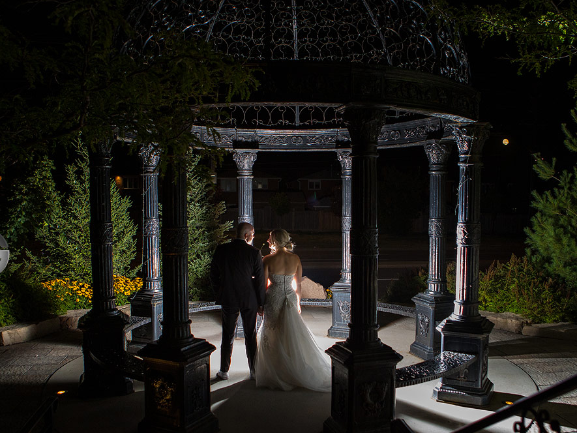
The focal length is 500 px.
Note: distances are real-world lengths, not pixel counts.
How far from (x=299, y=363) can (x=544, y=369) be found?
3458mm

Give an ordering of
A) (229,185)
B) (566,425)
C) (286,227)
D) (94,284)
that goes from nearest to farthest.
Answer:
(566,425)
(94,284)
(286,227)
(229,185)

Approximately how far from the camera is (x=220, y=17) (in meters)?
5.88

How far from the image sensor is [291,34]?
8.11 m

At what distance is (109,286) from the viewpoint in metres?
6.30

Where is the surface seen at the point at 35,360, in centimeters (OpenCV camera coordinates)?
(-368, 211, 734)

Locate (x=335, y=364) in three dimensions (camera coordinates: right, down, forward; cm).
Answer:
(47, 149, 497)

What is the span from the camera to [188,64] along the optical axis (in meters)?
3.13

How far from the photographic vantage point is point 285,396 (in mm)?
5956

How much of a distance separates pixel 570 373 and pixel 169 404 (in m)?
5.30

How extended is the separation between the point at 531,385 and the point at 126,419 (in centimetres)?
489

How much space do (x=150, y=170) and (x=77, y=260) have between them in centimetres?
396

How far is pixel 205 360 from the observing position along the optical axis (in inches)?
198

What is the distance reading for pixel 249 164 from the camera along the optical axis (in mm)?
8964

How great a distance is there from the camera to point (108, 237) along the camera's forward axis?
6.22 meters

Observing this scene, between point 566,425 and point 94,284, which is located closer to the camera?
point 566,425

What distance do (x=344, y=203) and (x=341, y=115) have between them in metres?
4.24

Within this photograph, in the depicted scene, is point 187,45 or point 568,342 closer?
point 187,45

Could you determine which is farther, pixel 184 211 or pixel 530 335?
pixel 530 335

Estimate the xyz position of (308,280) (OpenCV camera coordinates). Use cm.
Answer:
(49, 154, 1190)

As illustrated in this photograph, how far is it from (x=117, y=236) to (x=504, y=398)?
29.3 feet

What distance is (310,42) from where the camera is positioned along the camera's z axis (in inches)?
221

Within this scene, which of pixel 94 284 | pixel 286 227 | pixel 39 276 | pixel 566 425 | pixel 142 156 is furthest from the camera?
pixel 286 227
